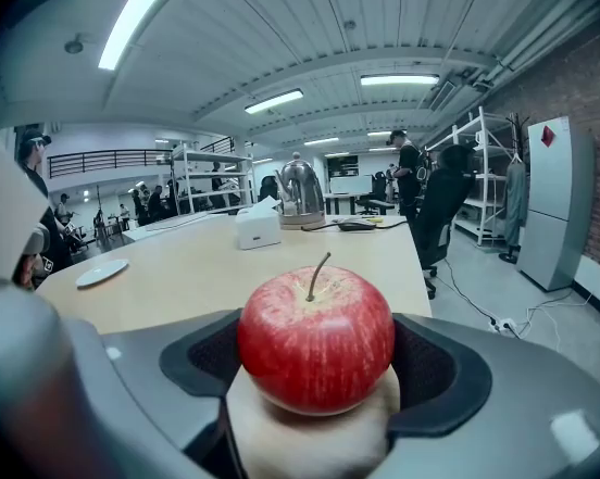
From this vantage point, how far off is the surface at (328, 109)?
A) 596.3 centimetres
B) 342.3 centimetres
B
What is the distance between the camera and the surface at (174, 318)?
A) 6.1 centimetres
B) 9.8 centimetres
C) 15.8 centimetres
C
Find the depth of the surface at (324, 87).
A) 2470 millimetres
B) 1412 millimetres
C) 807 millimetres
A
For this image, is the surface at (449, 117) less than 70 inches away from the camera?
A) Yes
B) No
B
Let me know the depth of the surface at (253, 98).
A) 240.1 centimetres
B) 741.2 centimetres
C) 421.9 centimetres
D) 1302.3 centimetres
A
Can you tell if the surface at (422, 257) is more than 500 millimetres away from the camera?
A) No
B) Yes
B
